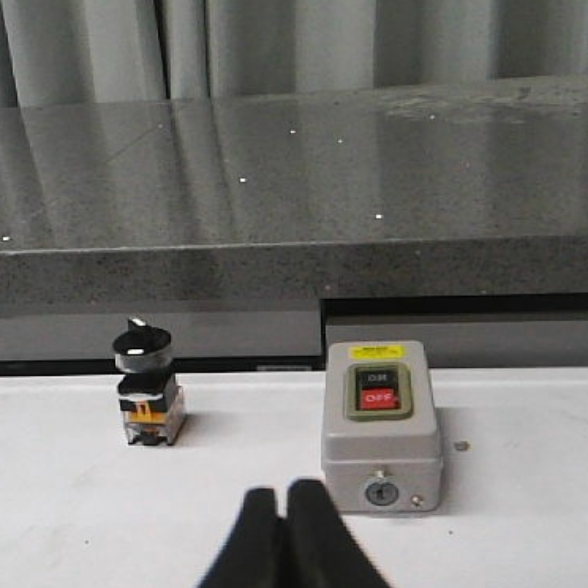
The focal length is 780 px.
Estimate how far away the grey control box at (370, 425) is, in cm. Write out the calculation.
Actual size: about 5.6 cm
Edge pixels: (323, 425), (437, 425)
Size in the image = 437 - 323 = 114 px
Depth = focal length * actual size / size in the image = 780 * 5.6 / 114 = 38.3 cm
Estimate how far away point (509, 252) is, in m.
0.48
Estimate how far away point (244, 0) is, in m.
1.05
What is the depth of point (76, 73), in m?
1.14
